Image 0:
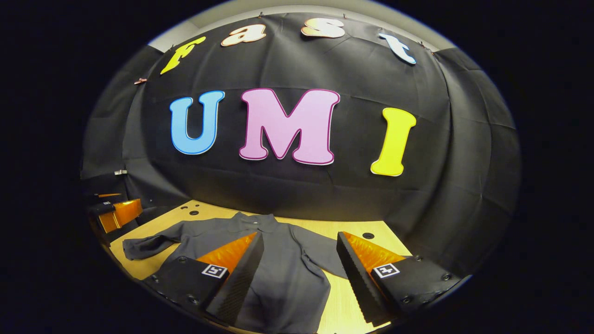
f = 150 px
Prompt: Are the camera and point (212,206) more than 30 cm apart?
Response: yes

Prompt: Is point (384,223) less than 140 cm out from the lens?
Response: yes

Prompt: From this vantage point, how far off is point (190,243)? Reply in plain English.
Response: Close to 37.4 cm.

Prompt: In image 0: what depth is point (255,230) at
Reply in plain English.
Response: Approximately 55.8 cm.

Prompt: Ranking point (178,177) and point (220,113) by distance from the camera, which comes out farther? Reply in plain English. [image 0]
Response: The farther one is point (178,177).

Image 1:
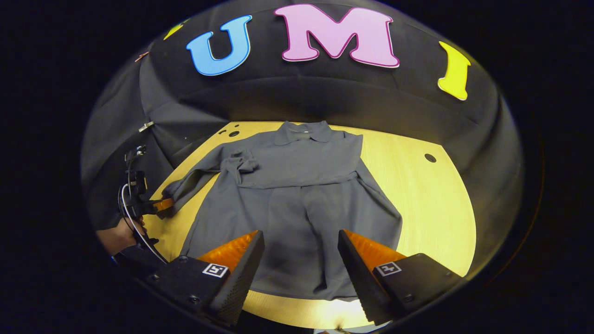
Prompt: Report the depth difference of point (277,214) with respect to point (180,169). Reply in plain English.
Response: Looks like -16.3 cm.

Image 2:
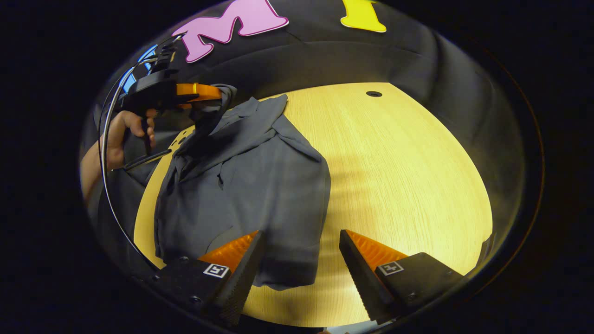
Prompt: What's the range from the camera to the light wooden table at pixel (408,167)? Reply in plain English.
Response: Close to 19.6 cm.

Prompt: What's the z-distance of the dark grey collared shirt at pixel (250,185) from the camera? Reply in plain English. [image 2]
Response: The depth is 25.5 cm.

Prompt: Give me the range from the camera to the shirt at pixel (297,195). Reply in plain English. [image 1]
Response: Maybe 35.0 cm.

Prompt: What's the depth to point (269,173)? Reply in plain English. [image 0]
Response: That's 57.3 cm.

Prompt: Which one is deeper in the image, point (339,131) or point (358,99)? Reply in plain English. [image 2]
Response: Point (358,99) is deeper.

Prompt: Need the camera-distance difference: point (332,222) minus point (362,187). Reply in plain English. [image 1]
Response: -5.4 cm, approximately.

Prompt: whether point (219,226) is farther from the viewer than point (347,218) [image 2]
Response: yes

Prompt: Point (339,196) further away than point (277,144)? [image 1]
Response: no

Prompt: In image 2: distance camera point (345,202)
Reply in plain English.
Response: Estimated at 19.3 cm.

